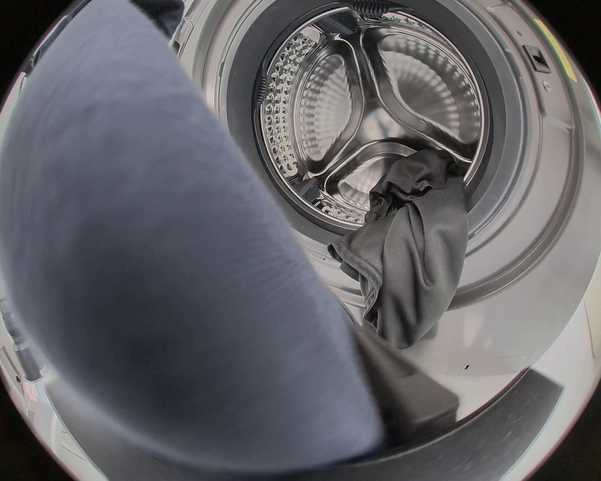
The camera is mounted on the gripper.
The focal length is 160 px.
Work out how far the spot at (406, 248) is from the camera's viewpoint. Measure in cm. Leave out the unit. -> 12.7
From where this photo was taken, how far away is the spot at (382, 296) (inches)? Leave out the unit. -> 5.4
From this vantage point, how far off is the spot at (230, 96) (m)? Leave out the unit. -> 0.154
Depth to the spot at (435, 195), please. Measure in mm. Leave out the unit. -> 130
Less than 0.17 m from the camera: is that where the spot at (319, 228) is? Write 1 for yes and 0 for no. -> 0
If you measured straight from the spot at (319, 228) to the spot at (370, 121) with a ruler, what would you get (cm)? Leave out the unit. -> 28.2
